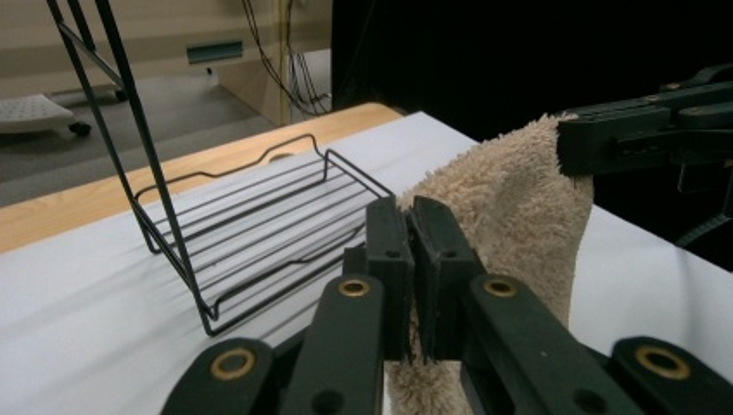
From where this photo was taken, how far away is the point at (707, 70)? I'd estimate 190 mm.
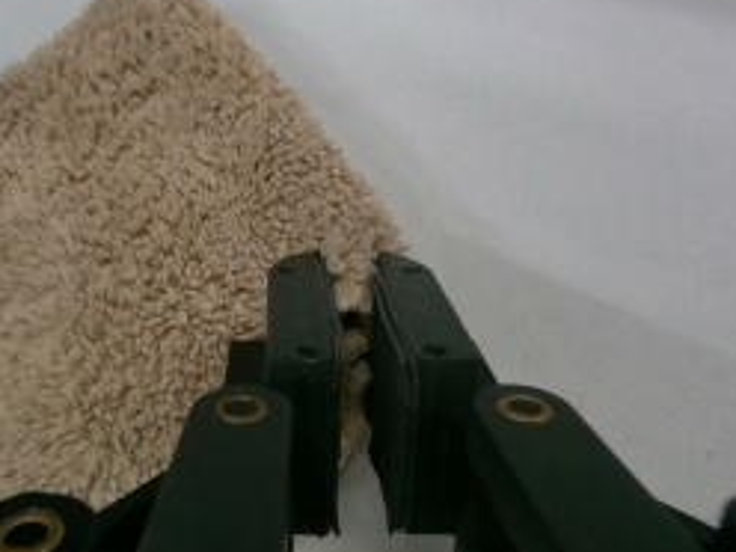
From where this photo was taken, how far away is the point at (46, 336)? I'd estimate 114 mm.
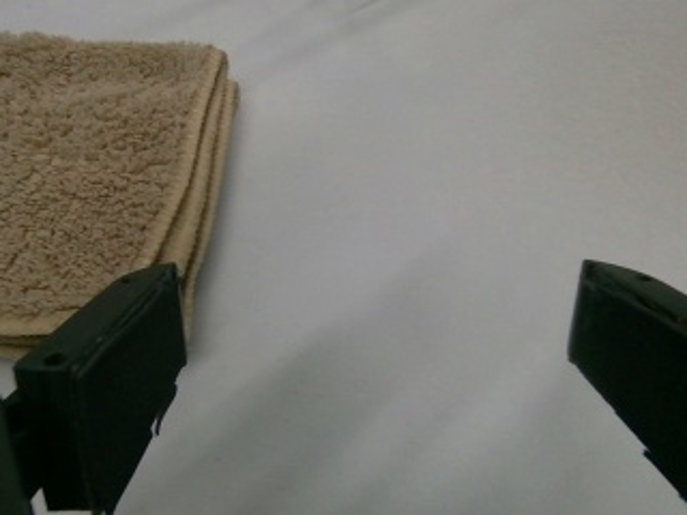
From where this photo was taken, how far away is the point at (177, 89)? I'd estimate 177 mm.
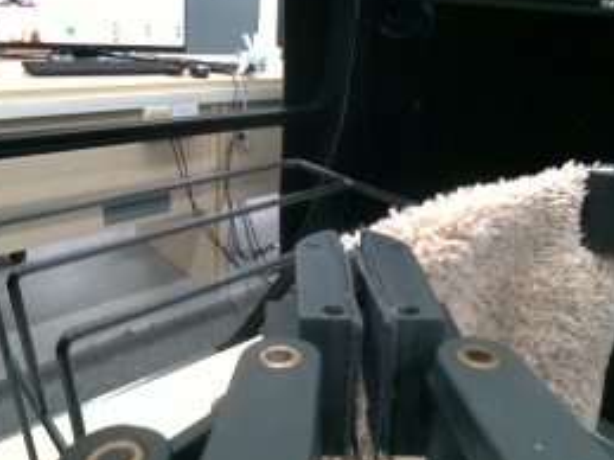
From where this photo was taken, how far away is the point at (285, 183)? I'd estimate 1517 mm.
